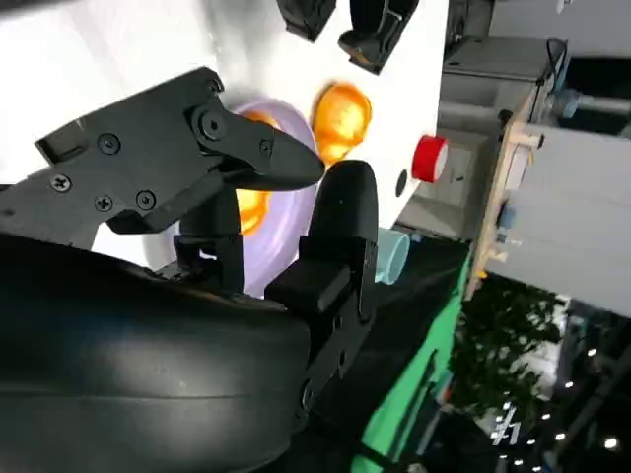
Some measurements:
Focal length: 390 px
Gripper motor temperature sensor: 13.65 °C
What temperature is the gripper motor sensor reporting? The gripper motor sensor is reporting 13.65 °C.
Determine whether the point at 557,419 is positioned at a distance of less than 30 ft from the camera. yes
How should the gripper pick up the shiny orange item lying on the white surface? Close the fingers gently around its sides and lift it slowly so it isn't squashed or dropped.
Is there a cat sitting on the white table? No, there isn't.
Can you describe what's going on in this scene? A black robotic gripper is reaching over a white tabletop, with its fingers above a pale purple dish and shiny orange items. A red-and-white object and a light teal cup are nearby, and another dark gripper shows at the top. Beyond the table there are pale cabinets or panels, green foliage and small bright lights.
